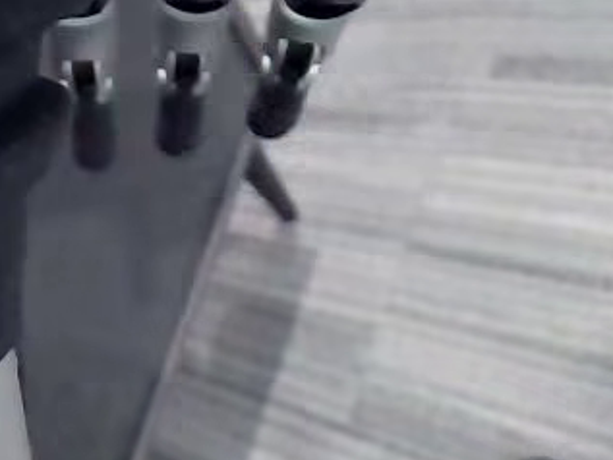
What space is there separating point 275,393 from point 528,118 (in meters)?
0.382

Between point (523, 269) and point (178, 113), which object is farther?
point (523, 269)

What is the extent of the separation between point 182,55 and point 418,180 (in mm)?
542

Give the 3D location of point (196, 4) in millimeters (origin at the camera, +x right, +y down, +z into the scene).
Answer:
(-22, -45, 115)

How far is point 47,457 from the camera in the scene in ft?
1.100

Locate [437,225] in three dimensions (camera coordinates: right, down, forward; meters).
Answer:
(0.129, -0.004, 0.650)

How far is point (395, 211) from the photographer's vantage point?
0.667 m

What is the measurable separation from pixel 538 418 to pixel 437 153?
27.5cm

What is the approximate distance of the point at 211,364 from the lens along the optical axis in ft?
2.242

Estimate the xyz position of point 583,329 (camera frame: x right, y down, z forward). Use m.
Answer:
(0.239, 0.090, 0.595)

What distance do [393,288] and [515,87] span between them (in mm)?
241

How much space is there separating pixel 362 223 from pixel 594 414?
0.269m

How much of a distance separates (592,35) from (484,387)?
1.200 feet

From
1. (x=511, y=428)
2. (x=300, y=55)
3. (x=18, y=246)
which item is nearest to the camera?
(x=18, y=246)

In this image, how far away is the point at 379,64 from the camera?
0.729m

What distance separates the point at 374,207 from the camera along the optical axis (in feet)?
2.222

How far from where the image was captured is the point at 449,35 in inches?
28.11

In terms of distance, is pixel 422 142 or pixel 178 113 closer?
pixel 178 113

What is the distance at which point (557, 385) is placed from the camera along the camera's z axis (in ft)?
1.923

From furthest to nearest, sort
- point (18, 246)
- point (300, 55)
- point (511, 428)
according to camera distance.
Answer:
point (511, 428) > point (300, 55) > point (18, 246)

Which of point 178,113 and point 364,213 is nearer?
point 178,113

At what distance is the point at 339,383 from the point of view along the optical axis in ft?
2.080

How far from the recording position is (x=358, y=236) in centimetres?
67.2
